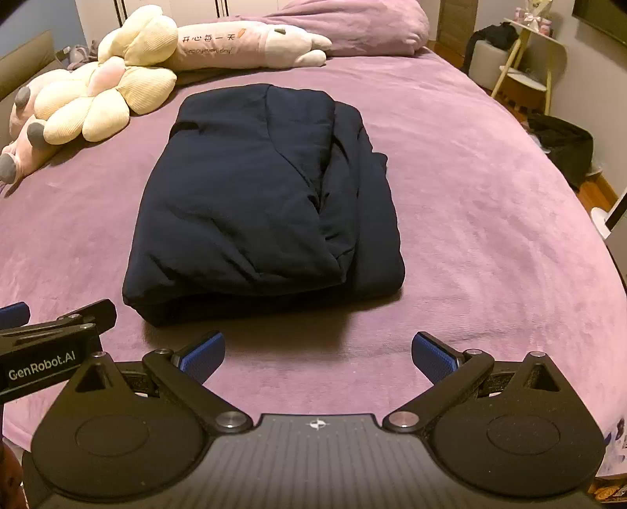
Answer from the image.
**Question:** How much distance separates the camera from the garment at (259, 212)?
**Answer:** Approx. 20.2 centimetres

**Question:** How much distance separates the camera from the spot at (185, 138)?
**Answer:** Approx. 30.4 centimetres

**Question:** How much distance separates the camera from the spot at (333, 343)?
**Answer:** Approx. 25.0 centimetres

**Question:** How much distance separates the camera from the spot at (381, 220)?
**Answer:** Approx. 25.9 centimetres

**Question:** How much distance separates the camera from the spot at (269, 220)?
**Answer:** Approx. 19.8 centimetres

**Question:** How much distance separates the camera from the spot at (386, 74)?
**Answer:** Approx. 61.0 centimetres

